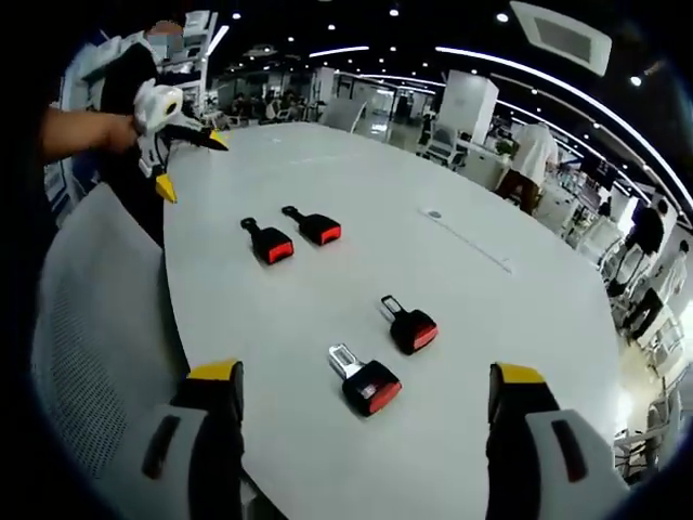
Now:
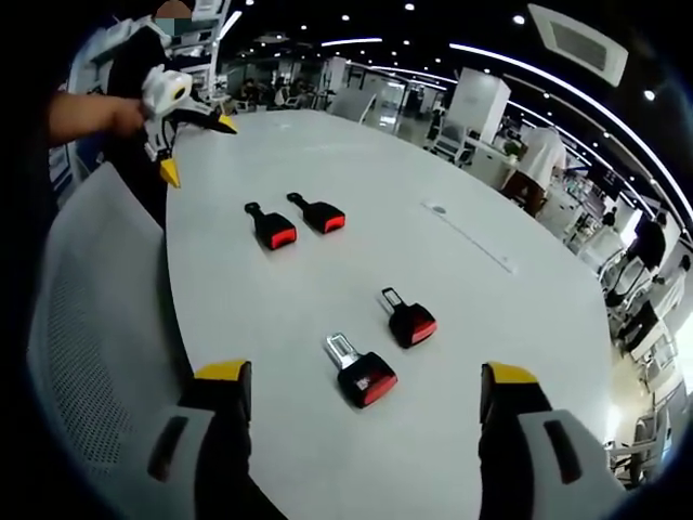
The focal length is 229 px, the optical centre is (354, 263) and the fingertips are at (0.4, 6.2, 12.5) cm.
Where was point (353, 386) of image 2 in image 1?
[358, 395]
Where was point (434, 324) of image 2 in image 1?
[435, 328]
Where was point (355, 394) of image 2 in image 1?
[360, 403]
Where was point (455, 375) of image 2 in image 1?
[460, 378]
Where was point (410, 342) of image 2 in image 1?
[413, 348]
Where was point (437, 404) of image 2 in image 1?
[444, 407]
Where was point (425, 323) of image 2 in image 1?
[426, 328]
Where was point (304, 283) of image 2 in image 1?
[303, 296]
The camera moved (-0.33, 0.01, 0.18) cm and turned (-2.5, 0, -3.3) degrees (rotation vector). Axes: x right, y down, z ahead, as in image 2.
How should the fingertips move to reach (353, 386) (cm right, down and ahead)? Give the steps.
In image 1: (358, 395)
Lens distortion: too large to triangulate
Depth by eye ~ 20.0 cm
Right of the camera ~ -0.1 cm
Down from the camera ~ 11.9 cm
Offset = (right, down, depth) - fingertips = (-0.1, 11.9, 20.0) - (0.4, 6.2, 12.5) = (-0.5, 5.7, 7.5) cm
Between the fingers? no
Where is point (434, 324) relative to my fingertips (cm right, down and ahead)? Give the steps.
In image 1: (435, 328)
Lens distortion: small
With the camera's turn undone = (435, 328) rotated by (2.5, 0, 3.3) degrees = (431, 322)
Shift in x = 431 - 434 = -3 px, too small to triangulate
Depth by eye ~ 27.1 cm
Right of the camera ~ 10.2 cm
Down from the camera ~ 7.7 cm
Offset = (right, down, depth) - fingertips = (10.2, 7.7, 27.1) - (0.4, 6.2, 12.5) = (9.8, 1.5, 14.6) cm
Between the fingers? no
